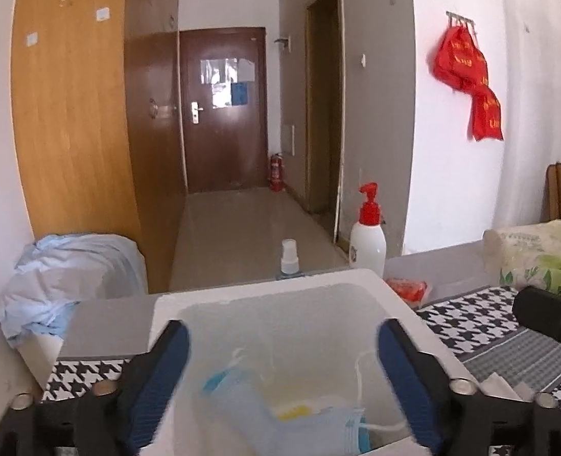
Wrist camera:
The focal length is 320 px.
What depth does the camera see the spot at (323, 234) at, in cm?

257.2

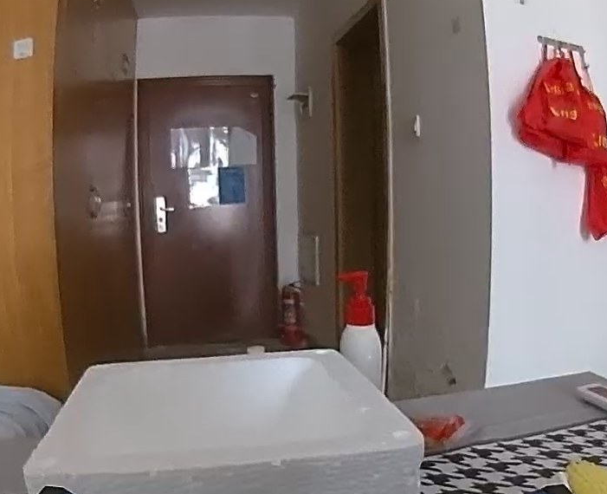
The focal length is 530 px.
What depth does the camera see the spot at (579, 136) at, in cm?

143.4

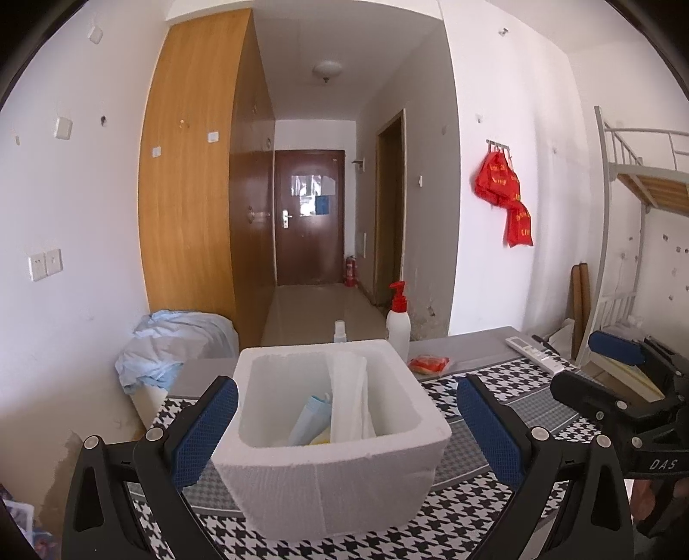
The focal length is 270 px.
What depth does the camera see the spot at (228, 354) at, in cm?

125.0

